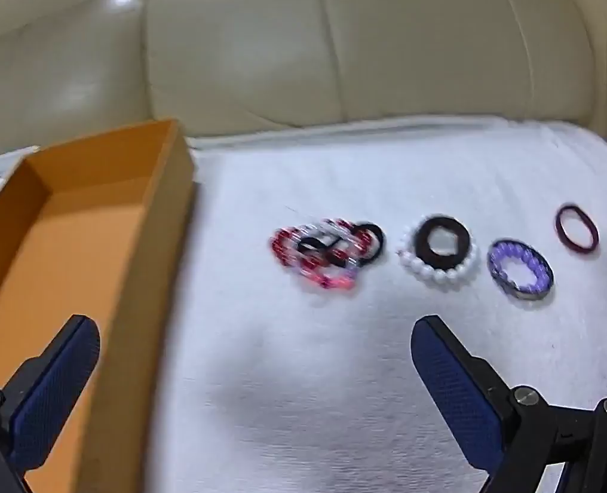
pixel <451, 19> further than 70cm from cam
No.

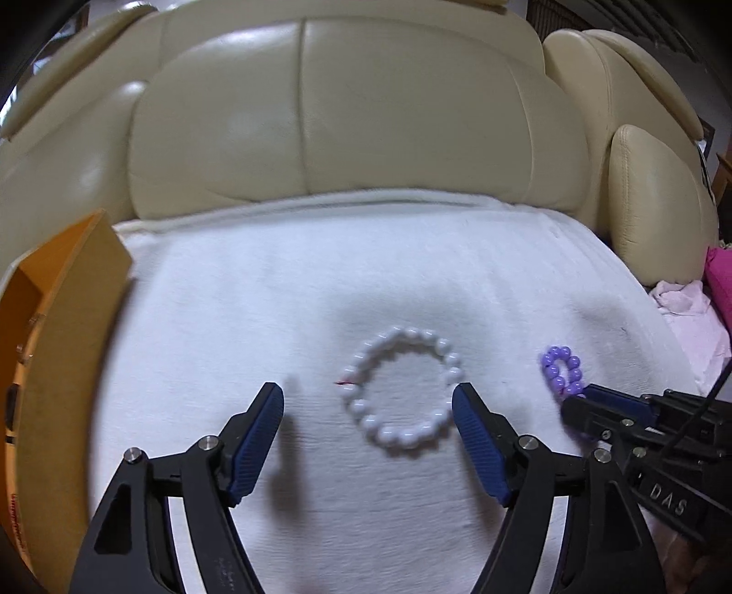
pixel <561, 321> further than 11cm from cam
Yes.

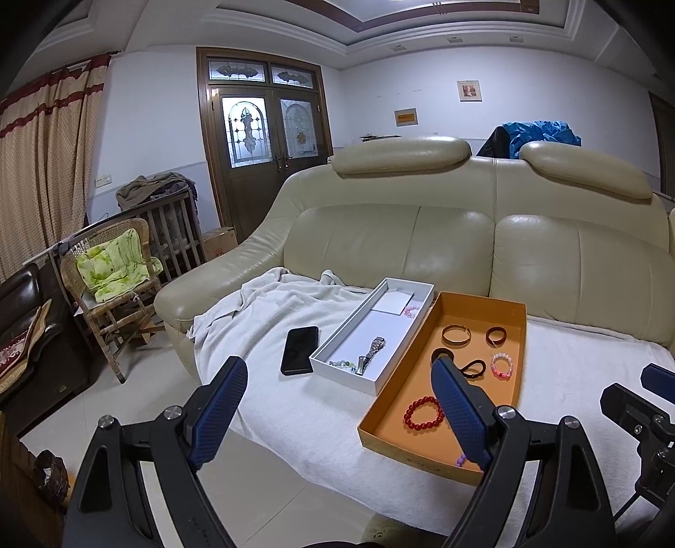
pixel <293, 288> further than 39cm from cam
Yes.

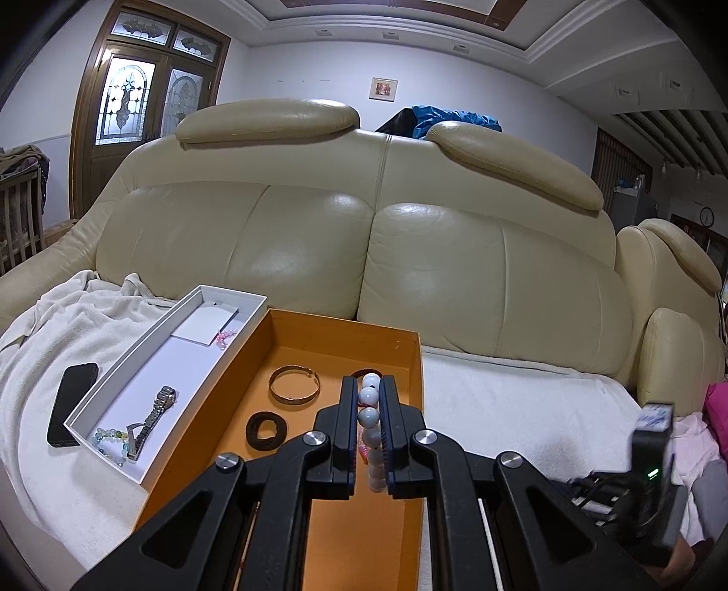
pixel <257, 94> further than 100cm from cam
Yes.

